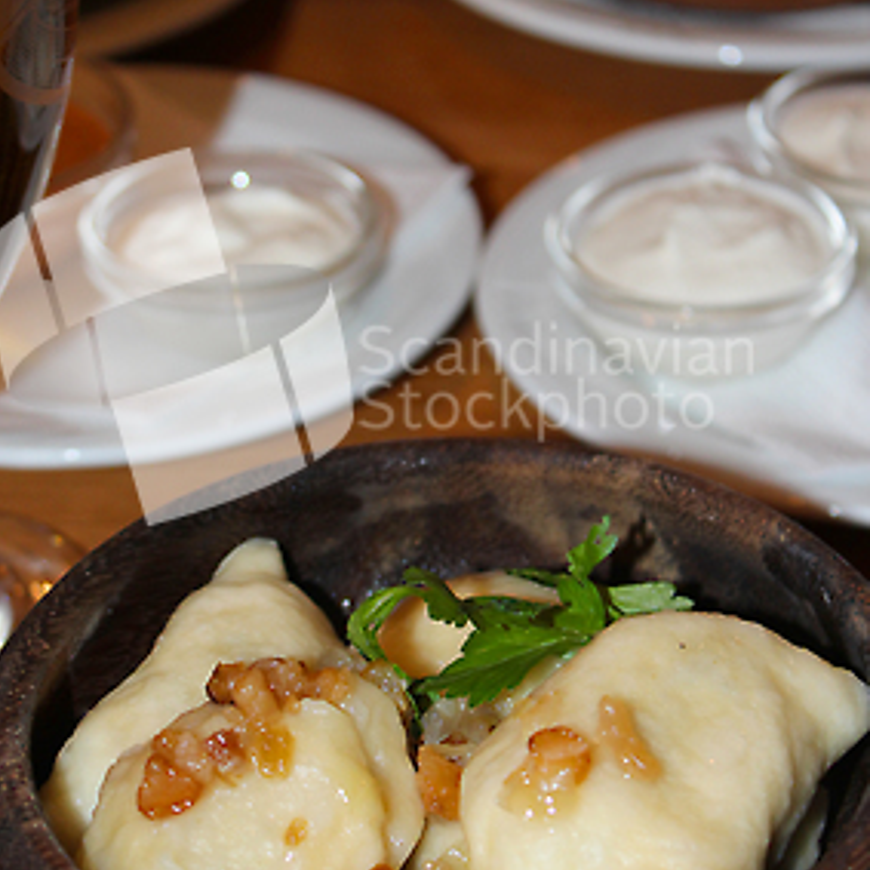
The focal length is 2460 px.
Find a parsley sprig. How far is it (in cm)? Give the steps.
Position in the image: (511, 622)
Edges: (361, 653), (671, 585)
Apparent span = √((671 - 361)² + (653 - 585)²) = 317 px
Physical span ≈ 5.7 cm
Distance from the camera = focal length · physical span / apparent span = 2460 · 5.7 / 317 = 44.2 cm
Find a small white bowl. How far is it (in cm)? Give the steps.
Position in the image: (699, 265)
Edges: (551, 259), (853, 272)
Apparent span = √((853 - 551)² + (272 - 259)²) = 302 px
Physical span ≈ 7.5 cm
Distance from the camera = focal length · physical span / apparent span = 2460 · 7.5 / 302 = 61.1 cm
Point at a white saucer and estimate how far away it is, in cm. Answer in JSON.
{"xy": [373, 321], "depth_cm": 61.6}
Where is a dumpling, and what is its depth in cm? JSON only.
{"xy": [259, 816], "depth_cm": 41.3}
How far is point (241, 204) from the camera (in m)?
0.648
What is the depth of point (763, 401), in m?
0.577
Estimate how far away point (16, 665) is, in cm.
43.0
